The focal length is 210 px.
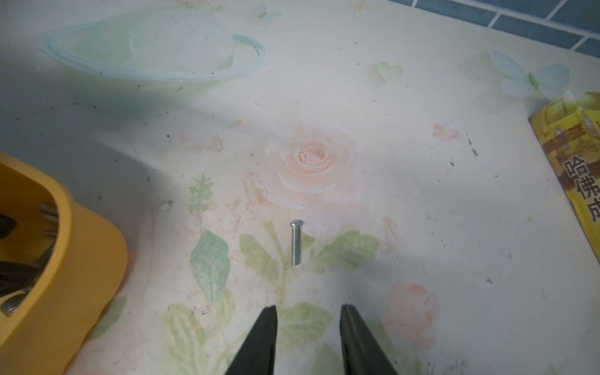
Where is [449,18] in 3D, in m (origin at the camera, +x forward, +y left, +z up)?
(0.331, -0.230, 0.258)

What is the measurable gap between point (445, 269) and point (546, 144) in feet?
0.62

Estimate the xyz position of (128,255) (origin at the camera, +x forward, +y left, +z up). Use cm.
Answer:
(17.3, 14.4, -4.6)

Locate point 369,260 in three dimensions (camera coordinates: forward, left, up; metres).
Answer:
(0.179, -0.056, -0.052)

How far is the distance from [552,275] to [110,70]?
50.1 centimetres

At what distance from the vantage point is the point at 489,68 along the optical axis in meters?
0.28

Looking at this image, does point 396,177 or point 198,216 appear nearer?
point 198,216

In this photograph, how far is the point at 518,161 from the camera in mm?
226

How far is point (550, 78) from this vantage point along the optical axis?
28.3cm

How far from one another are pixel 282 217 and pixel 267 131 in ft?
0.31

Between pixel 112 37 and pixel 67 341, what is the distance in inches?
13.26

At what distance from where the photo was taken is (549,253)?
0.617ft

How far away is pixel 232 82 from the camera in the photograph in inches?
10.05

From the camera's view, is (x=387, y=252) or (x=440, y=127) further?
(x=440, y=127)

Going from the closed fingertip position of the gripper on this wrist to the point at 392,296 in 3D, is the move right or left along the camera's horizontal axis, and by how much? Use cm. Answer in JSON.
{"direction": "right", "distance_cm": 7.1}

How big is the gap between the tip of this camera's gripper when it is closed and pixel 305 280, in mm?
77

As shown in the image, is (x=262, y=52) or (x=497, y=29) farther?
(x=497, y=29)

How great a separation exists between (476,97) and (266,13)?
12.17 inches

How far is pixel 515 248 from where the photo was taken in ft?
0.62

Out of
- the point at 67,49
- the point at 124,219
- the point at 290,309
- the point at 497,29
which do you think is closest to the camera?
the point at 290,309

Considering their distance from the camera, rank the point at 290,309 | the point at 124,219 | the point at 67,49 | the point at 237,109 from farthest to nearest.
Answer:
the point at 67,49, the point at 237,109, the point at 124,219, the point at 290,309

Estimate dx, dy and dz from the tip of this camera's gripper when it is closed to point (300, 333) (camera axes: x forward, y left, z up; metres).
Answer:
(0.061, 0.002, -0.045)

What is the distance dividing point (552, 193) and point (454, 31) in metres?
0.25

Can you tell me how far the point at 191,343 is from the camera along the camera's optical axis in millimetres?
151

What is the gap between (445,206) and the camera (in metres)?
0.20

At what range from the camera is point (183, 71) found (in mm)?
260

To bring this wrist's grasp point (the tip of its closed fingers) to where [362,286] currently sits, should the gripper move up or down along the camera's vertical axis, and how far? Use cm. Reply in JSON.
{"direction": "down", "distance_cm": 1.9}
